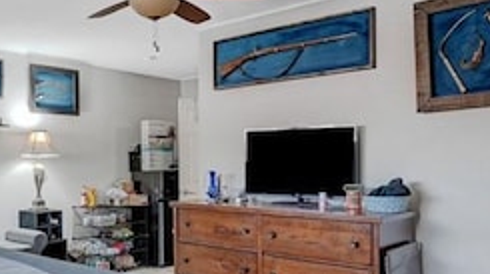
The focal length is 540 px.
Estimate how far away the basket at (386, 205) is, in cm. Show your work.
Opposite edges: (362, 204), (410, 205)
True size ~ 29.8 cm
Size in the image = sqrt((410 - 362)**2 + (205 - 204)**2) = 48 px
Depth = focal length * true size / size in the image = 540 * 29.8 / 48 = 335.2 cm
